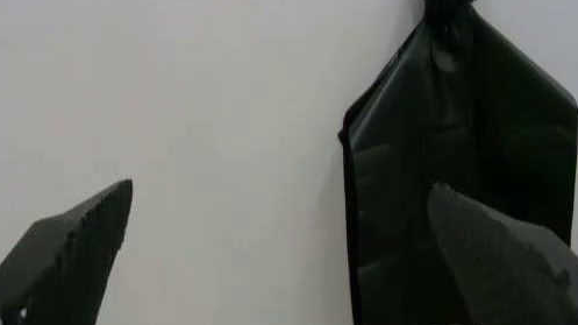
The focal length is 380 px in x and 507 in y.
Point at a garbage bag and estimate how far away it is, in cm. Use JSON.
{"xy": [461, 111], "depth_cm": 53.2}
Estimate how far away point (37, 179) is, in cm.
55.4
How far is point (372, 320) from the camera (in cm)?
54.8
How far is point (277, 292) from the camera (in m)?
0.589
